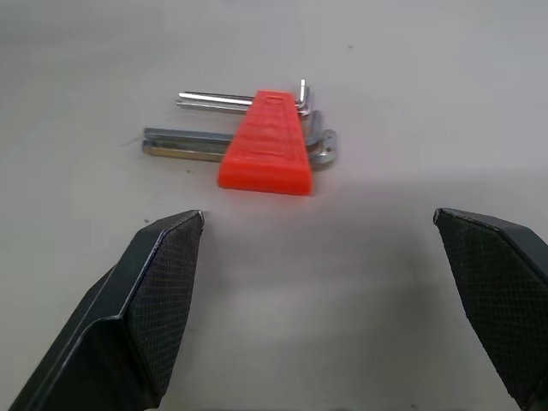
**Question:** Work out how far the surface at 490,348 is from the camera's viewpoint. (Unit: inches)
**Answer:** 2.8 inches.

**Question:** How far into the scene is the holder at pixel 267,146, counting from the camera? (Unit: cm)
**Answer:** 11.0 centimetres.

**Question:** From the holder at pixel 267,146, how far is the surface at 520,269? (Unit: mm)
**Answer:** 74 millimetres.

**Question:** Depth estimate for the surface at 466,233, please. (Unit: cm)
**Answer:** 8.3 centimetres.

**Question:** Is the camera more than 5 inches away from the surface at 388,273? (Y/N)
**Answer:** N.

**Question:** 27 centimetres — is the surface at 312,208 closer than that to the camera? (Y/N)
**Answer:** Y.

